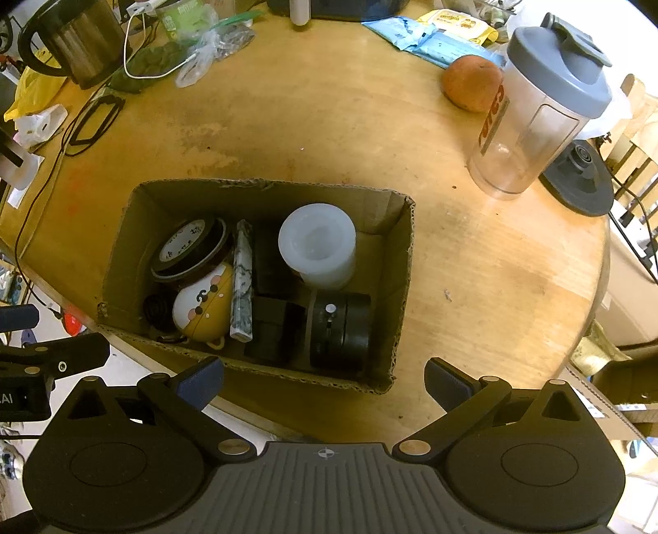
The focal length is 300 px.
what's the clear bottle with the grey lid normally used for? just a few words mixing and drinking shakes
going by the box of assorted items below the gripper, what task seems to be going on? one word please packing
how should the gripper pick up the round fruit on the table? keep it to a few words gently, without squeezing hard
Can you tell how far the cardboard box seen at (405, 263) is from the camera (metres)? 0.194 meters.
